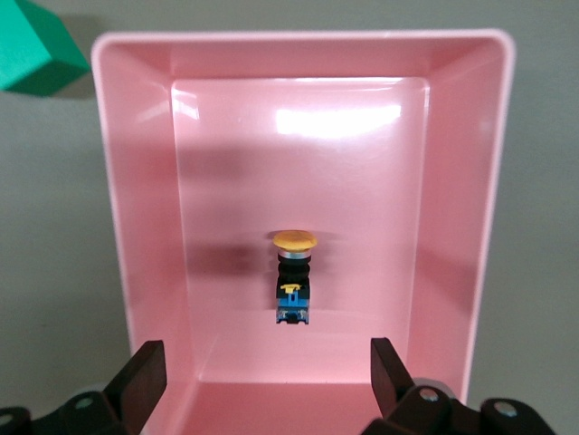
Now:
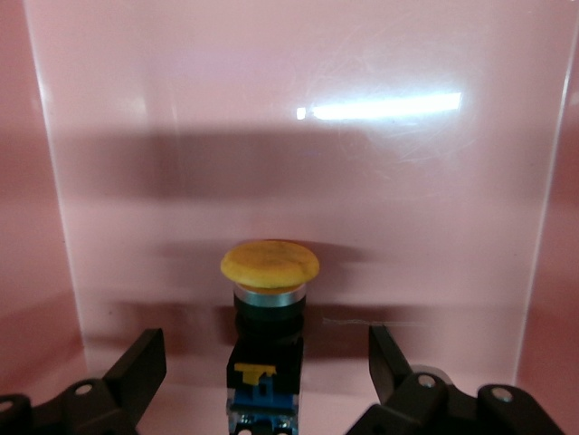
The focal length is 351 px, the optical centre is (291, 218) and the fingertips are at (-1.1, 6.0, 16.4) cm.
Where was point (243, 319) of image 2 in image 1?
[282, 264]
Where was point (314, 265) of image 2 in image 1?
[315, 240]
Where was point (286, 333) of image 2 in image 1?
[304, 270]
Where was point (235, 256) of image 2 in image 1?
[279, 234]
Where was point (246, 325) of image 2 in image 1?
[284, 267]
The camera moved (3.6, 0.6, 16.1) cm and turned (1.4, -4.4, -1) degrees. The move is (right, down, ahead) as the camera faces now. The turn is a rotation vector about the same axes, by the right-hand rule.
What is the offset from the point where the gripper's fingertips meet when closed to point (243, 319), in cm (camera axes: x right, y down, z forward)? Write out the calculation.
Same point in image 1: (282, 264)
Lens distortion: small
Without the rotation = (282, 264) rotated by (-1.4, 4.4, 1) degrees = (308, 273)
Disparity in x = 308 - 243 = 65 px
Pixels from centre = 308 - 291 = 17 px
Depth = (focal length * move right - pixels from centre * move ahead) / disparity = (351 * 3.6 - 17 * 16.1) / 65 = (1263.6 - 273.7) / 65 = 989.9 / 65 = 15.2 cm
Right of the camera = (x - centre x) * depth / focal length = (243 - 291) * 15.2 / 351 = -2.1 cm
Down from the camera = (y - centre y) * depth / focal length = (319 - 218) * 15.2 / 351 = 4.4 cm
Offset = (right, down, depth) - fingertips = (-2.1, 4.4, 15.2) - (-1.1, 6.0, 16.4) = (-1.0, -1.6, -1.2) cm
Is that point where the fingertips would close? maybe
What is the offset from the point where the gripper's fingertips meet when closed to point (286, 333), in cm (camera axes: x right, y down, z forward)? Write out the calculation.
Same point in image 1: (304, 270)
Lens distortion: small
Without the rotation = (304, 270) rotated by (-1.4, 4.4, 1) degrees = (330, 280)
Disparity in y = 280 - 333 = -53 px
Pixels from centre = 280 - 218 = 62 px
Depth = (focal length * move down - pixels from centre * move ahead) / disparity = (351 * 0.6 - 62 * 16.1) / (-53) = (210.6 - 998.2) / (-53) = -787.6 / (-53) = 14.9 cm
Right of the camera = (x - centre x) * depth / focal length = (286 - 291) * 14.9 / 351 = -0.2 cm
Down from the camera = (y - centre y) * depth / focal length = (333 - 218) * 14.9 / 351 = 4.9 cm
Offset = (right, down, depth) - fingertips = (-0.2, 4.9, 14.9) - (-1.1, 6.0, 16.4) = (0.9, -1.1, -1.5) cm
Is that point where the fingertips would close? maybe
